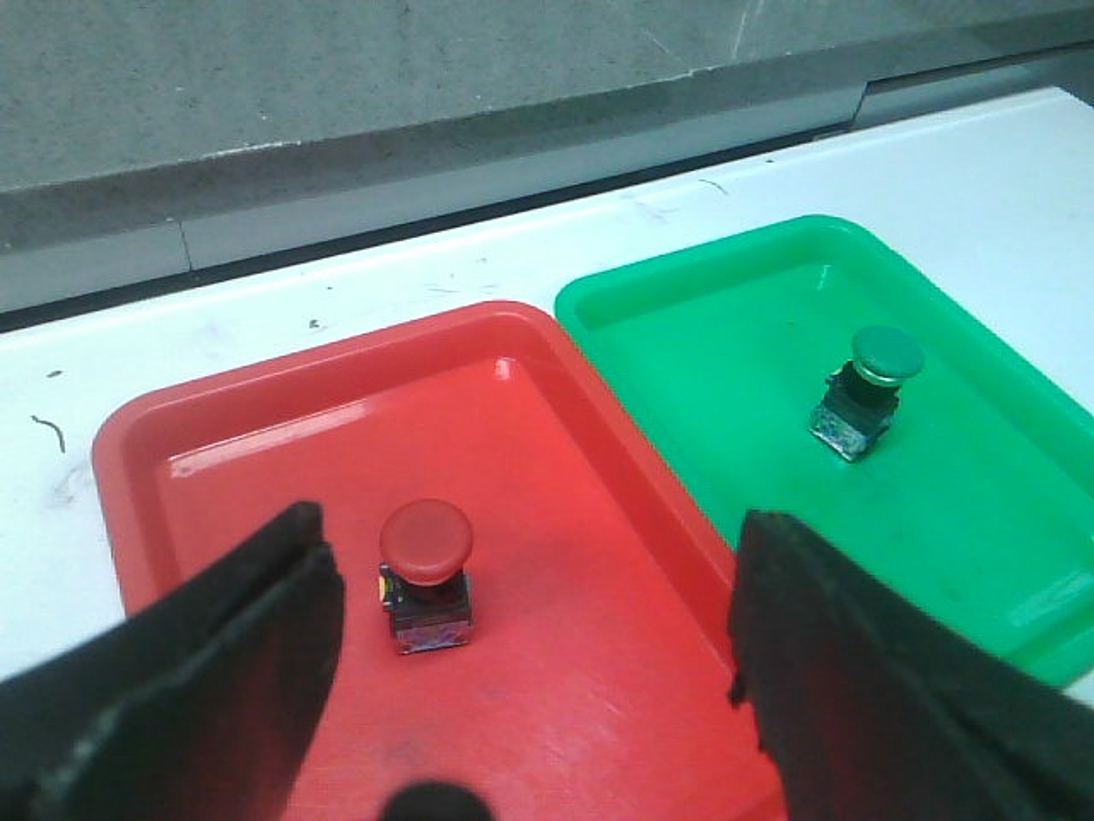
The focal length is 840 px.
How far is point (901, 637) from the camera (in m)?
0.079
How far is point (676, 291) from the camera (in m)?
0.575
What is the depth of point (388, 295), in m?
0.563
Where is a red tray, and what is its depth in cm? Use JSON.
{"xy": [583, 708], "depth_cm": 37.6}
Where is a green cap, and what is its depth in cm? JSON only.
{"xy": [891, 358], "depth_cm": 45.0}
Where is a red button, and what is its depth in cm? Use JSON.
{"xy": [428, 534], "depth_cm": 34.4}
